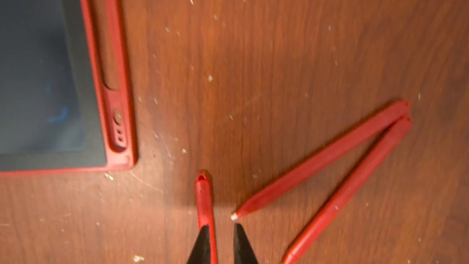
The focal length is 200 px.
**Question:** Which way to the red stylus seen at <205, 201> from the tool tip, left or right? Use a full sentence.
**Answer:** With respect to the fingers, the red stylus seen at <205, 201> is located on the left.

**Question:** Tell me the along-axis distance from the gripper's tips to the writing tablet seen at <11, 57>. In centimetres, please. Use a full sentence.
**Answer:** In the gripper's forward direction, the gap from the tips to the writing tablet seen at <11, 57> measures 3.7 cm.

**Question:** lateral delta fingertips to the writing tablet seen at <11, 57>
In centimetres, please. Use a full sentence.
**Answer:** The arm's lateral step to align the jaws with the writing tablet seen at <11, 57> is 10.6 cm to the left.

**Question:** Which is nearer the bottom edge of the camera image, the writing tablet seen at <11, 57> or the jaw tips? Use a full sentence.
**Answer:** The jaw tips are nearer the bottom of the camera image than the writing tablet seen at <11, 57>.

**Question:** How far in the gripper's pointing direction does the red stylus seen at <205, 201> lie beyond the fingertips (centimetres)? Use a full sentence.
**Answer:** Depth-wise, along the approach, the red stylus seen at <205, 201> lies in front of the fingers by 2.3 cm.

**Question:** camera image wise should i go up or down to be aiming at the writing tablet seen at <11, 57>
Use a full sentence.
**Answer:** Going by the hand-eye camera, the hand must shift toward the writing tablet seen at <11, 57> up.

